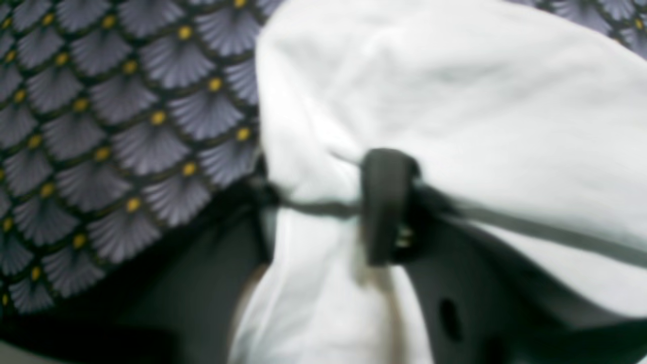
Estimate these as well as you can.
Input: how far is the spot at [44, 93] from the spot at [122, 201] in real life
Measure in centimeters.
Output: 6.0cm.
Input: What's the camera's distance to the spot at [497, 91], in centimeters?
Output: 10.5cm.
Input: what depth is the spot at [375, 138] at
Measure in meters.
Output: 0.110m.
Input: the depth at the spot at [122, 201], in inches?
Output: 4.6in.
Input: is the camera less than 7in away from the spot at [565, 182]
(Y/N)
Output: Y.
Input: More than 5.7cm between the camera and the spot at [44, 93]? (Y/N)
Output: Y.
